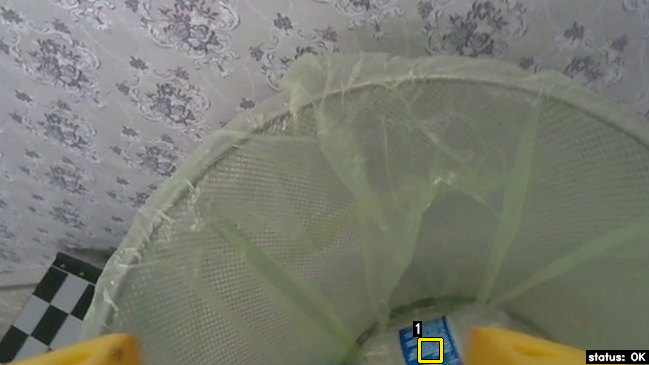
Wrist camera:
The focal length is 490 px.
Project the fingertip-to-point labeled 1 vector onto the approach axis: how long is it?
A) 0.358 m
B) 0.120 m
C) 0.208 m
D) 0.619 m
C
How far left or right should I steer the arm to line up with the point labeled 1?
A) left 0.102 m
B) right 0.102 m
B
